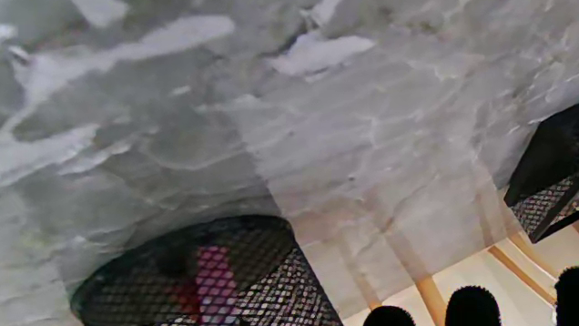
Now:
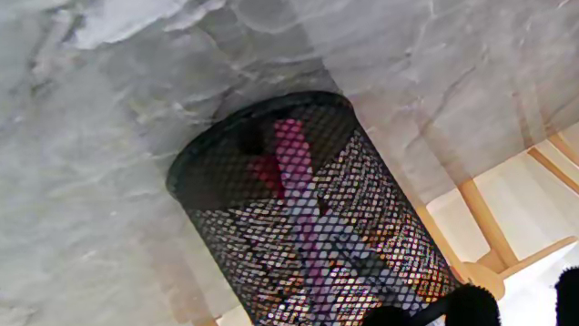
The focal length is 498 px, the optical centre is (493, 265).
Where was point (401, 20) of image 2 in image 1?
[339, 151]
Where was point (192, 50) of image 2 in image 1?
[95, 188]
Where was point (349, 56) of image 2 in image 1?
[284, 183]
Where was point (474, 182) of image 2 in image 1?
[433, 279]
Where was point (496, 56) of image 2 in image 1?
[447, 174]
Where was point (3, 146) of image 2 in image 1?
out of view
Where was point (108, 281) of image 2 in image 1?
out of view
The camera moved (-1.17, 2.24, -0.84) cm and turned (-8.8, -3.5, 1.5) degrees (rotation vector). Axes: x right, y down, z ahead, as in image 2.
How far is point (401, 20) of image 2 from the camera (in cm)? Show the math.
Match in image 1: (339, 151)
Lens distortion: small
With the camera's turn undone = (339, 151) rotated by (8.8, 3.5, -1.5) degrees = (361, 74)
Parallax in y = 74 - 20 = 54 px
Pixels from centre = 74 - 265 = -191 px
Depth = (focal length * move down - pixels from centre * move ahead) / parallax = (498 * 2.24 - (-191) * (-0.84)) / 54 = (1115.52 - 160.44) / 54 = 955.08 / 54 = 17.7 cm
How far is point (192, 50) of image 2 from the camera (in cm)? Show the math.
Match in image 1: (95, 188)
Lens distortion: small
With the camera's turn undone = (95, 188) rotated by (8.8, 3.5, -1.5) degrees = (128, 123)
Parallax in y = 123 - 50 = 73 px
Pixels from centre = 123 - 265 = -142 px
Depth = (focal length * move down - pixels from centre * move ahead) / parallax = (498 * 2.24 - (-142) * (-0.84)) / 73 = (1115.52 - 119.28) / 73 = 996.24 / 73 = 13.6 cm
